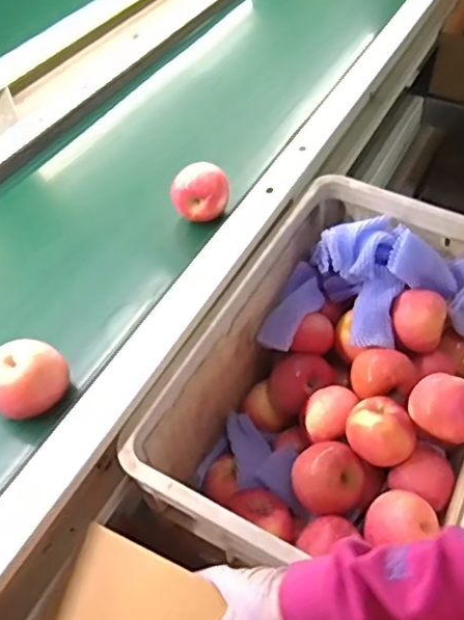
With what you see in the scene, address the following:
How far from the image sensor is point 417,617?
39.9 cm

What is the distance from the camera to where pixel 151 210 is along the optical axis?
3.402ft

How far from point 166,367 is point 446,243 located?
0.440 meters

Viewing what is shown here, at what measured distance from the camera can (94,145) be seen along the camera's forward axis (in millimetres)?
1018

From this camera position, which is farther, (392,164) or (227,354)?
(392,164)

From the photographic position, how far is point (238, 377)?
0.831 metres

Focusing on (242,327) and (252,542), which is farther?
(242,327)

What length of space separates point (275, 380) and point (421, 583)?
1.484 ft

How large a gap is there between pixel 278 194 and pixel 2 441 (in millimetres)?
478

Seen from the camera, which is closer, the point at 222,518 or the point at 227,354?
the point at 222,518

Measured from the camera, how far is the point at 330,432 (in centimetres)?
75.3

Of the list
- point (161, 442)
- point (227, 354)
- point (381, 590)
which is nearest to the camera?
point (381, 590)

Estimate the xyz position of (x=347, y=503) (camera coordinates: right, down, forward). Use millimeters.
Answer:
(132, 219, 704)

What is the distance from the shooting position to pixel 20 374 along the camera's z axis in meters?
0.628

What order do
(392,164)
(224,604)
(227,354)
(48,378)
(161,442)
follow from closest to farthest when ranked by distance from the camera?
1. (224,604)
2. (48,378)
3. (161,442)
4. (227,354)
5. (392,164)

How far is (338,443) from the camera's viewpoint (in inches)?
29.01

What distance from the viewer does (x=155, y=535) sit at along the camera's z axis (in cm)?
72.5

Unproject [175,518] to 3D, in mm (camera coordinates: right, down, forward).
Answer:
(-56, 214, 656)

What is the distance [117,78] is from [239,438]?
67.4 centimetres

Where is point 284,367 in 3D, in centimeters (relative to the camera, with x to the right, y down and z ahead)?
(7.3, 7.7, 83.3)

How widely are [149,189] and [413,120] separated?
781 mm

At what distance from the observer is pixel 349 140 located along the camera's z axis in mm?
1071

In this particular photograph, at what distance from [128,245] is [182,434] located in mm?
360
